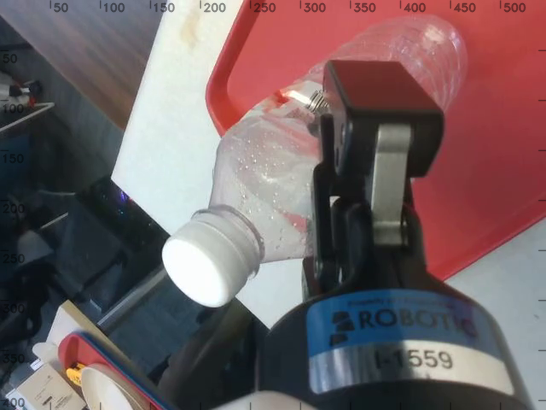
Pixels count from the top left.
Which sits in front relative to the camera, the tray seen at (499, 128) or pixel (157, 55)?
tray seen at (499, 128)
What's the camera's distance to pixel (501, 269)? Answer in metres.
0.403
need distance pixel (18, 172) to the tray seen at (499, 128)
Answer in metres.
2.167
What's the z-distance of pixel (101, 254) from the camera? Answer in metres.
1.508
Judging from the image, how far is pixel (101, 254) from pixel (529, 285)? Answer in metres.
1.311
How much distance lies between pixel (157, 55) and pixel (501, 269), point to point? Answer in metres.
0.352
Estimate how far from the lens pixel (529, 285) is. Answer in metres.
0.397
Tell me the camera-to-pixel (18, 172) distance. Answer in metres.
2.146
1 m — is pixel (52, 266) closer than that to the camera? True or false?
false
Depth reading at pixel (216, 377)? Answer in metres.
1.719
